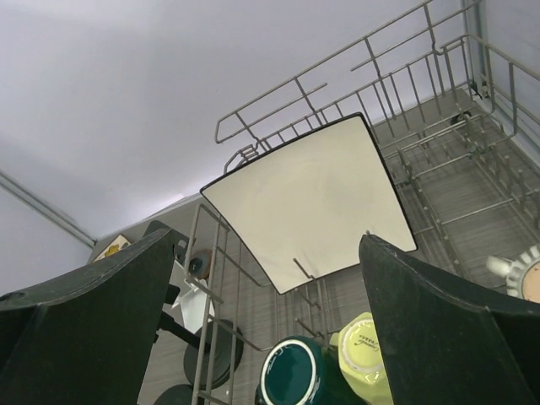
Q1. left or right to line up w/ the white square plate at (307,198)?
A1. Right

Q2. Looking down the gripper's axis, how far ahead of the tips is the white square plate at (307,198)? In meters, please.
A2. ~0.189m

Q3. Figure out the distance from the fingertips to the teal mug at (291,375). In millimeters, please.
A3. ~244mm

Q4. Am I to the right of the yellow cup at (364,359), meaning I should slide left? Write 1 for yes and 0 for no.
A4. 0

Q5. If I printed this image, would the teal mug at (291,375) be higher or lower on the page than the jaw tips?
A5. Lower

